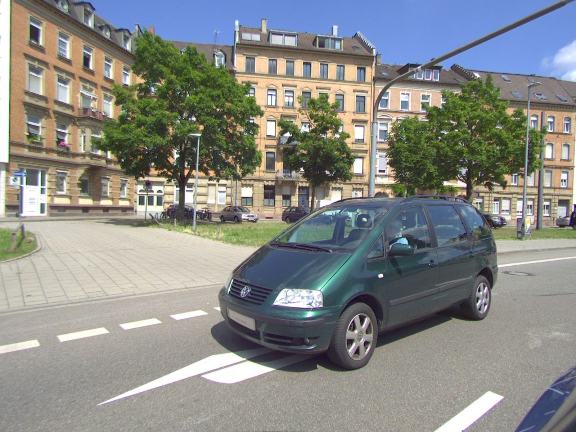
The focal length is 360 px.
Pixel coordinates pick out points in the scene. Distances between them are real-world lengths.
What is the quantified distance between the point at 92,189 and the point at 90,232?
18.2 meters

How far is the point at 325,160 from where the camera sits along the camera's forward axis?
918 inches

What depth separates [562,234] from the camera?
2524 cm

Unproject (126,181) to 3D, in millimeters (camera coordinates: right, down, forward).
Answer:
(-16860, -3462, 36484)

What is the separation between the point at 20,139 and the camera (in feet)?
84.1

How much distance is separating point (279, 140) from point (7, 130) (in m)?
24.1

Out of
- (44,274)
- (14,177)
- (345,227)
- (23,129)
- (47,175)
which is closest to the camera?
(345,227)

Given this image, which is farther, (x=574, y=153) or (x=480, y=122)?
(x=574, y=153)

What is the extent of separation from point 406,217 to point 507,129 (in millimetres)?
26379

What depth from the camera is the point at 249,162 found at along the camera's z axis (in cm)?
2503

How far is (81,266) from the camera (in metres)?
8.02

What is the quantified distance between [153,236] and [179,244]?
2991 millimetres

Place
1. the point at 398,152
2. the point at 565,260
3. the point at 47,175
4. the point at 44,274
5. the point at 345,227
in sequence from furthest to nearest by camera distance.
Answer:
the point at 47,175 > the point at 398,152 > the point at 565,260 > the point at 44,274 > the point at 345,227

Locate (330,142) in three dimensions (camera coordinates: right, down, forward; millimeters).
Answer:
(2672, -4468, 22582)

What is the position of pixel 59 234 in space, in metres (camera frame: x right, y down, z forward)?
(-10.08, 0.78, 15.37)

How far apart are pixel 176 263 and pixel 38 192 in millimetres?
25107

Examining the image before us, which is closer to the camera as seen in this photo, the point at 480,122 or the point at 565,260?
the point at 565,260

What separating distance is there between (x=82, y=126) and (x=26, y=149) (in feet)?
17.3

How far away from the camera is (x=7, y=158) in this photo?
24488 millimetres

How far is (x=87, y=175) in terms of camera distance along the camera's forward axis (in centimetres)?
3176

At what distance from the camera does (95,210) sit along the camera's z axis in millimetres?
32423

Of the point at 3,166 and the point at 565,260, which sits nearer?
the point at 565,260

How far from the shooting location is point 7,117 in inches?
962
